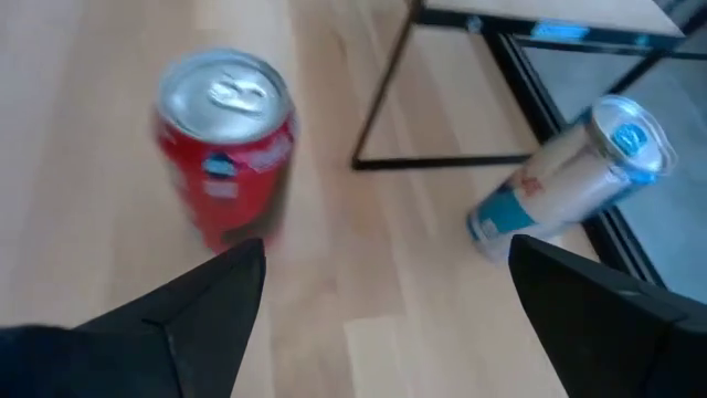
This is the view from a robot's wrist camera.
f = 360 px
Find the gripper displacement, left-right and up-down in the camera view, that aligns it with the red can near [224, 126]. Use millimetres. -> left: 62, up: 32
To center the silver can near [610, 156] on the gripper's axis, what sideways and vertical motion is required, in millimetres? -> right: 122, up: 11
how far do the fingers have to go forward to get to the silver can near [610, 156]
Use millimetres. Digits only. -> 85
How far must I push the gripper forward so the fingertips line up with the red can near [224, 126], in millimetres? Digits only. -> 48
